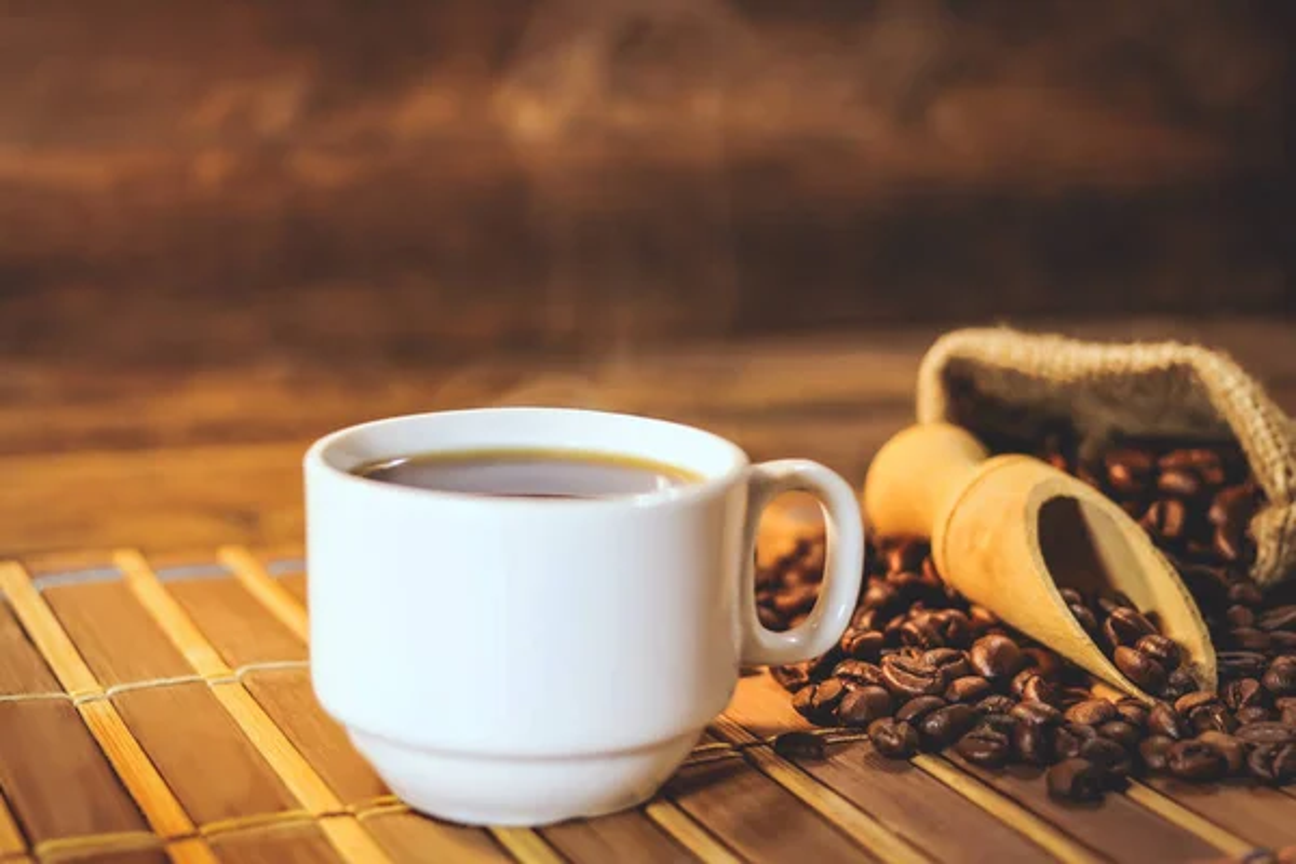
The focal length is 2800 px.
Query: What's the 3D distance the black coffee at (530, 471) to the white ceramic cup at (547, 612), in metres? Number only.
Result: 0.056
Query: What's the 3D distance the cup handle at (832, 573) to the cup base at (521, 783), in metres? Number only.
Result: 0.077
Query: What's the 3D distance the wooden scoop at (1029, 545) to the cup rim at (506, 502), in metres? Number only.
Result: 0.138
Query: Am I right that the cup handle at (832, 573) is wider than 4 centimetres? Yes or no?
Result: no
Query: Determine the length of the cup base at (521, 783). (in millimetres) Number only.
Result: 52
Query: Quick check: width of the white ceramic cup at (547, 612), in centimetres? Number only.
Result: 7.2
